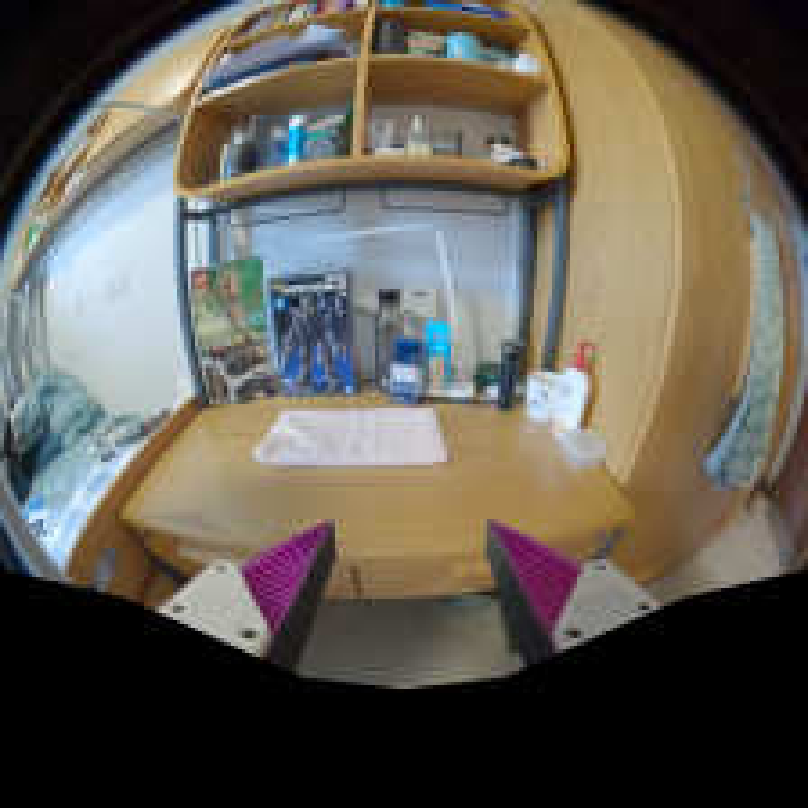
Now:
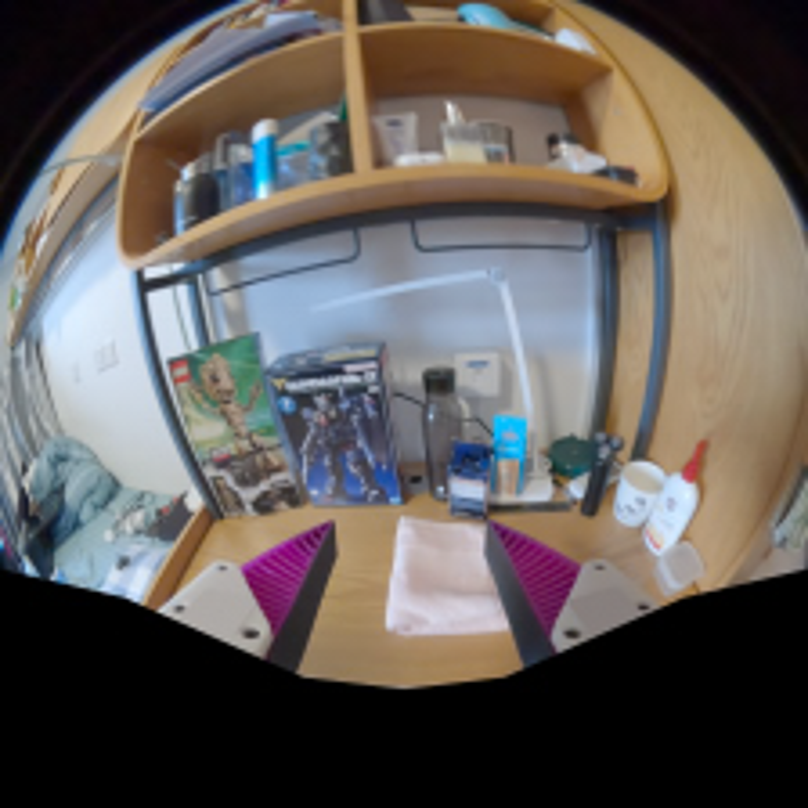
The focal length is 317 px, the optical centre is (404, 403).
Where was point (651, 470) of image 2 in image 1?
[554, 377]
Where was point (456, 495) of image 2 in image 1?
[395, 380]
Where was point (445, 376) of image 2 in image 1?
[393, 292]
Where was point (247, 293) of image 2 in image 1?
[254, 231]
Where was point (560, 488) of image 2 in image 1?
[481, 391]
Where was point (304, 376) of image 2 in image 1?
[296, 283]
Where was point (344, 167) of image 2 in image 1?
[344, 152]
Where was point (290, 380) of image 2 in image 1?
[285, 285]
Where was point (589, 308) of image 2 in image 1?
[513, 263]
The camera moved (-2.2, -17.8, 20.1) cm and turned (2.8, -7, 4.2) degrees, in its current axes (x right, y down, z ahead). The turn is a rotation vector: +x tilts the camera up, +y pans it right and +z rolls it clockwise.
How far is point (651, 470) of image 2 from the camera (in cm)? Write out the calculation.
Same point in image 1: (554, 377)
Lens distortion: too large to triangulate
Estimated depth ≈ 42.9 cm
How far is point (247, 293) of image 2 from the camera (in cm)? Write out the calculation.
Same point in image 1: (254, 231)
Lens distortion: too large to triangulate
Estimated depth ≈ 61.0 cm
